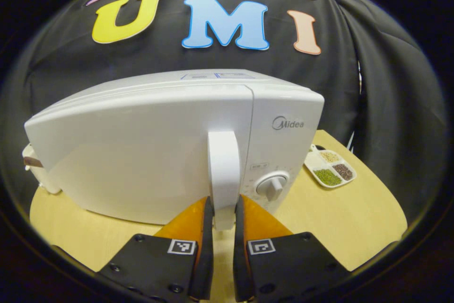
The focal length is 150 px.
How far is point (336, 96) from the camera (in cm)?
67.0
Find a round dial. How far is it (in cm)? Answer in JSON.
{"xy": [272, 185], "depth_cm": 15.5}
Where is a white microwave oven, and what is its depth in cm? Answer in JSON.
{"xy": [147, 151], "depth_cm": 12.3}
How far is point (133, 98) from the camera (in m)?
0.100
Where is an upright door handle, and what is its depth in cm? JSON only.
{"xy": [223, 175], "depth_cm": 10.1}
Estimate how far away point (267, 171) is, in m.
0.152
